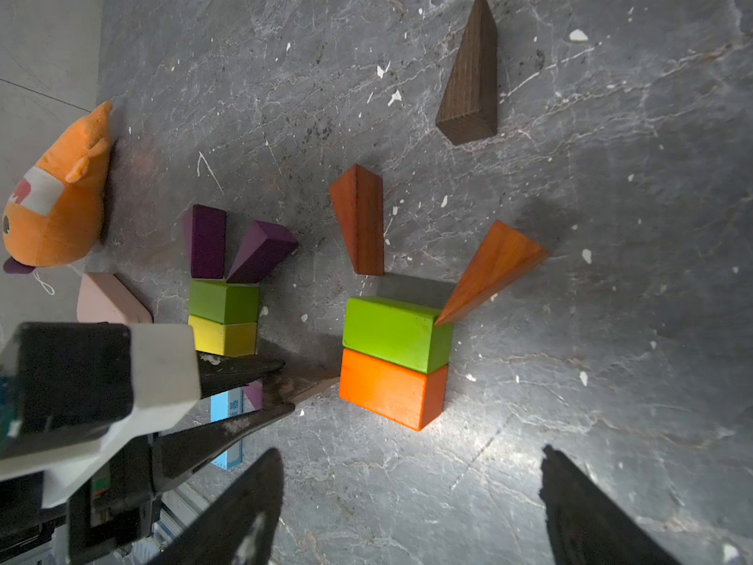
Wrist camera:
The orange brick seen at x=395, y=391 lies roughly 3.3 in from the fingertips.
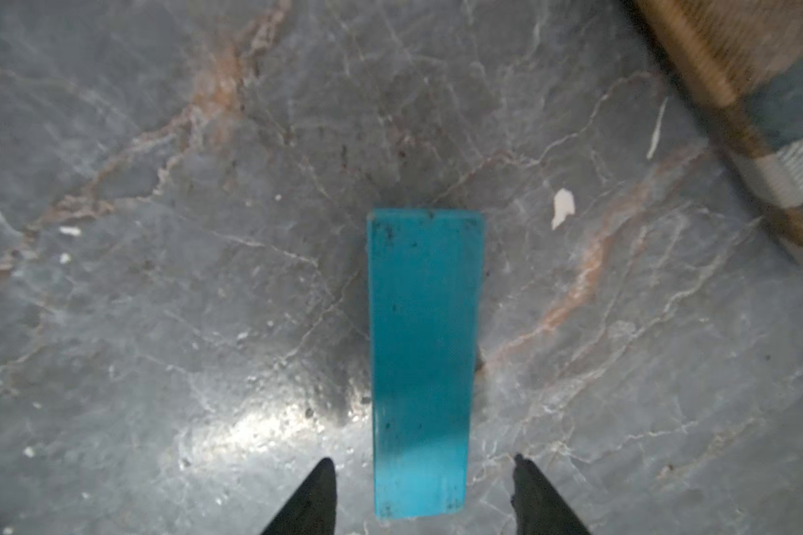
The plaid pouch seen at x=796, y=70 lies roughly 4.9 in from the fingertips.
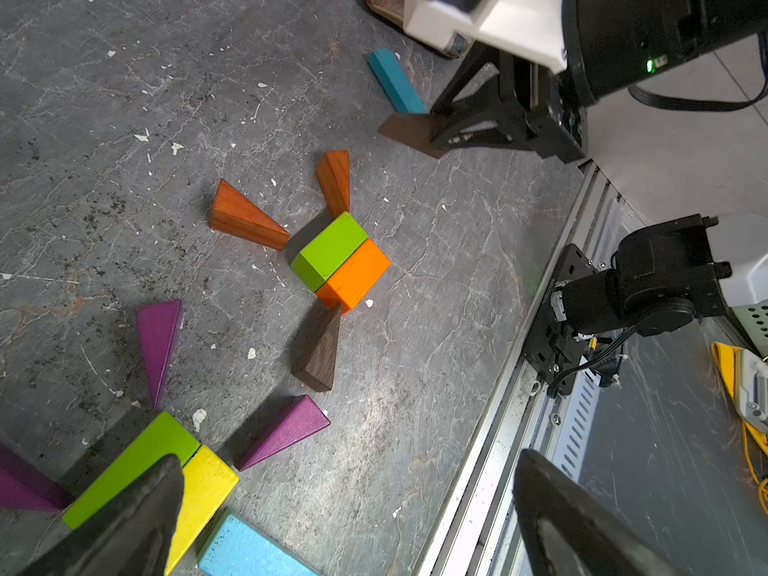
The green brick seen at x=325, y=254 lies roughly 7.4 in from the fingertips.
